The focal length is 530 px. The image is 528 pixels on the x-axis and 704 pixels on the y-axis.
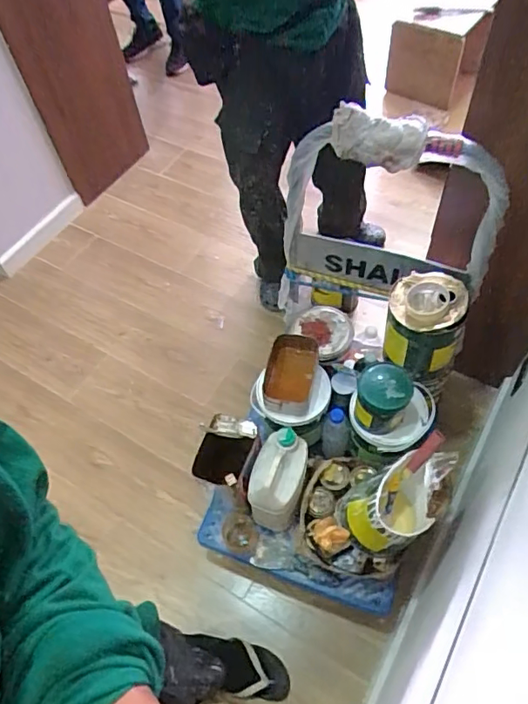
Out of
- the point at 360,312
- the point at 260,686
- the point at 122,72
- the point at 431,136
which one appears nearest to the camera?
the point at 431,136

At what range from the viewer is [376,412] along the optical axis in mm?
1030

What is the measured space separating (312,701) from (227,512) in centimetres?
44.8

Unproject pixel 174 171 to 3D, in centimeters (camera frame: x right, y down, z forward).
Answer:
(-37.1, -75.1, 218.3)

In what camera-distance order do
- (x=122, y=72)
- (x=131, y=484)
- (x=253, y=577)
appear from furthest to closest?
(x=122, y=72) → (x=131, y=484) → (x=253, y=577)

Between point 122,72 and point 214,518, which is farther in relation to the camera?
point 122,72

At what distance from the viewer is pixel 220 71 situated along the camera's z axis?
1.163 meters

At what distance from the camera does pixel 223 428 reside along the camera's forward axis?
3.695 feet

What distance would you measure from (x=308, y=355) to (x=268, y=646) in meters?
0.683

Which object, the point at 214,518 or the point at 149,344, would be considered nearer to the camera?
the point at 214,518

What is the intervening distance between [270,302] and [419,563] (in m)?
0.940

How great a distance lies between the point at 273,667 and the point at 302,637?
4.04 inches

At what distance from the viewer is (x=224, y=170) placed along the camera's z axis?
210.3cm

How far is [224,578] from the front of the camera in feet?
4.333

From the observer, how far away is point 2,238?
1.763 m

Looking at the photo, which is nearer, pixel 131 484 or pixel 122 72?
pixel 131 484

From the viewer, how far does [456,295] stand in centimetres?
107.1

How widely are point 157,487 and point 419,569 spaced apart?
0.714 m

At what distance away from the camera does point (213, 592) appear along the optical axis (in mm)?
1300

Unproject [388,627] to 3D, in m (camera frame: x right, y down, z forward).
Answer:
(0.293, 0.652, 1.243)

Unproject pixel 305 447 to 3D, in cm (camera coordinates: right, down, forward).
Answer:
(8.9, 20.5, 113.0)

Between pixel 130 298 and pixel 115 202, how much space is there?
1.571 feet

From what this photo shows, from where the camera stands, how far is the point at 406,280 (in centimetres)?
109.9
